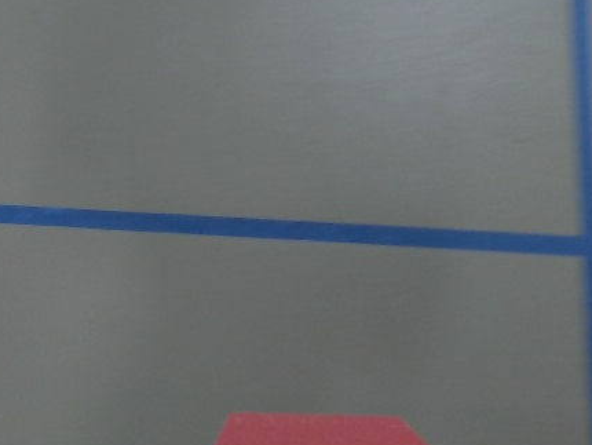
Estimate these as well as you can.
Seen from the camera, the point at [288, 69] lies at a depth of 0.324 metres.
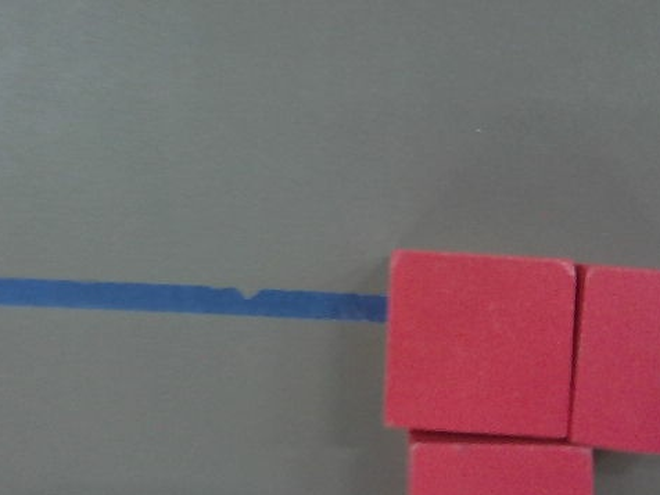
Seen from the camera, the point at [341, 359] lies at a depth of 0.205 metres.
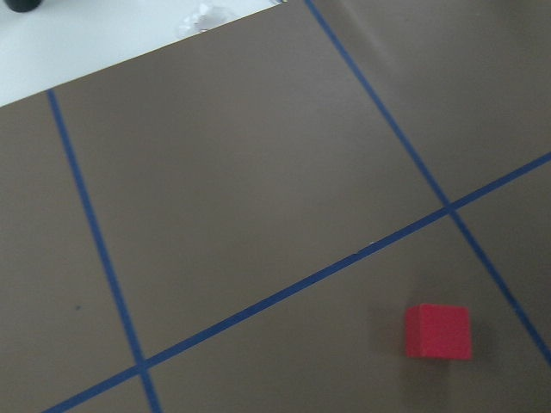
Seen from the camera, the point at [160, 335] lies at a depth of 0.436 metres.
